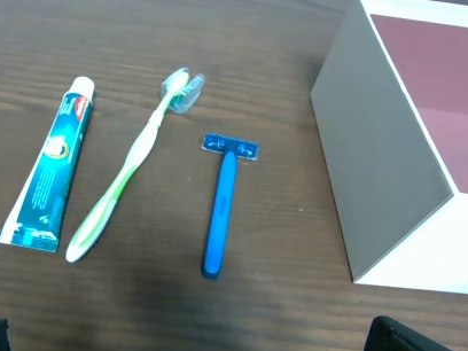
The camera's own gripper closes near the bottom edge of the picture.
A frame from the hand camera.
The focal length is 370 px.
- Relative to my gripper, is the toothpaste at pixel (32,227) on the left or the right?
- Left
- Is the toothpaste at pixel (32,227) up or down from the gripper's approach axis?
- Down
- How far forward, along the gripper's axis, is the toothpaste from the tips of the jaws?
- 4.7 inches
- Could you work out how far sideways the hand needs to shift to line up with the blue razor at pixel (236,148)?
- 1.7 inches right
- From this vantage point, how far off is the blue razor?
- 11.0 inches
